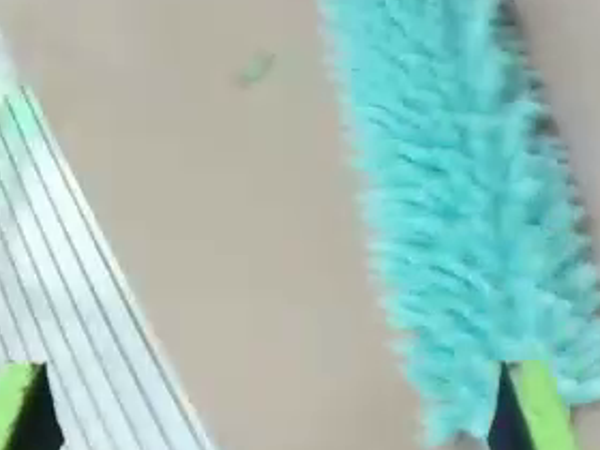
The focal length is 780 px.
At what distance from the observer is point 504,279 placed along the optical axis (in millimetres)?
379

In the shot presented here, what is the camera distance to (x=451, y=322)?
392mm

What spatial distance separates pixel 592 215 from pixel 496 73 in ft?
0.30

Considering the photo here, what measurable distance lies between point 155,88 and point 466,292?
0.974 ft

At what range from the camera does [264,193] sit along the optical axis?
492 millimetres

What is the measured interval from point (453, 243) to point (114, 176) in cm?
28.8

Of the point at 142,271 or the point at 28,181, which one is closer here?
the point at 142,271

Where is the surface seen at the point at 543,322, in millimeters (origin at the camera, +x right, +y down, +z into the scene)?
(119, 48, 363)

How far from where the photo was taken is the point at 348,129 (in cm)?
46.4

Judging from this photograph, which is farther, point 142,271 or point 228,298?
point 142,271

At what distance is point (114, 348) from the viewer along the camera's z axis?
2.417 ft

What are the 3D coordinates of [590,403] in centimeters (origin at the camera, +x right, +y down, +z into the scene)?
(14.2, 8.8, 35.3)

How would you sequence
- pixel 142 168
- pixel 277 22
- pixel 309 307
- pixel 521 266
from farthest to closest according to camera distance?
pixel 142 168
pixel 277 22
pixel 309 307
pixel 521 266

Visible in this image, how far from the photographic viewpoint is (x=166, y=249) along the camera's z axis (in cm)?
53.1

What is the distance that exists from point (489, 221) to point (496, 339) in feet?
0.20

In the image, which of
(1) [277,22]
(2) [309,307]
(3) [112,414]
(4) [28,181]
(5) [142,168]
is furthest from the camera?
(4) [28,181]

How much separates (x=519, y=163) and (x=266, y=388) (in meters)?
0.20

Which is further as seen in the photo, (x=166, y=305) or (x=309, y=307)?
(x=166, y=305)

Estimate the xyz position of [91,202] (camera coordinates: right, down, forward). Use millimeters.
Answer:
(-161, -17, 583)

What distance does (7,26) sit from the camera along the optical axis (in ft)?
2.31

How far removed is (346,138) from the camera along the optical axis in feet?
1.52

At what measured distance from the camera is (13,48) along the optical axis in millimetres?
690

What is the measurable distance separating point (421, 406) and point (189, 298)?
0.18 meters
